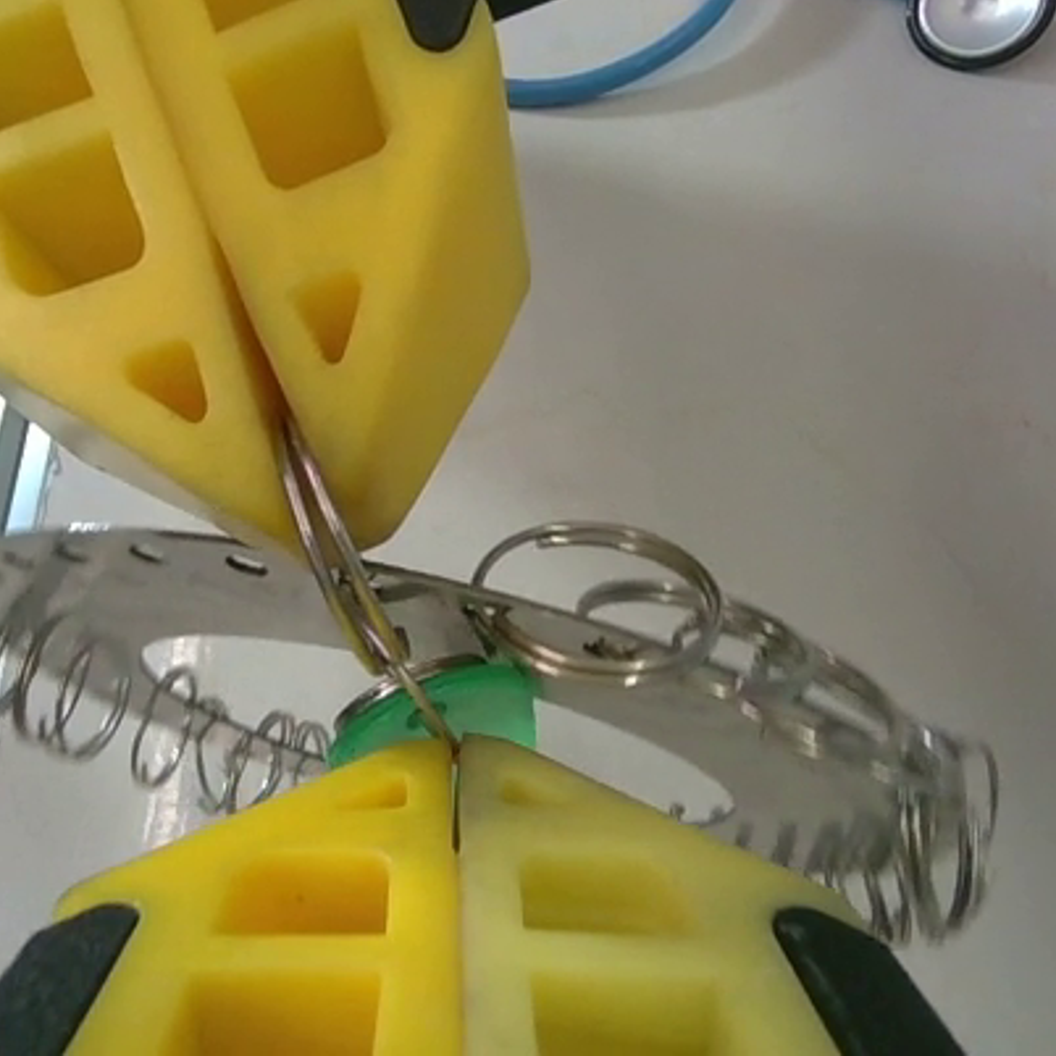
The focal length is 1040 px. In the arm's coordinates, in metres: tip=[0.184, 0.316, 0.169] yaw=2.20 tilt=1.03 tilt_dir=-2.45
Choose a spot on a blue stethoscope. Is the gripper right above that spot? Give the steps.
Blue stethoscope: at (981, 3)
Where the gripper would land: (521, 952)
Error right in the image ~ 0.163 m
Error up in the image ~ 0.281 m
Image right, in the arm's axes = (cos(yaw), sin(yaw)) = (cos(2.20), sin(2.20)) = (-0.589, 0.808)
Image up, in the arm's axes = (-sin(yaw), cos(yaw)) = (-0.808, -0.589)
Move = error right * image right + error up * image up = 0.163 * (-0.589, 0.808) + 0.281 * (-0.808, -0.589) = (-0.323, -0.034) m
New position = tip + move = (0.184, 0.316) + (-0.323, -0.034) = (-0.139, 0.282) m
Distance to move = sqrt((-0.323)**2 + (-0.034)**2) = 0.325 m
Lined up (within 0.02 m)? 0.325 >= 0.02, so no
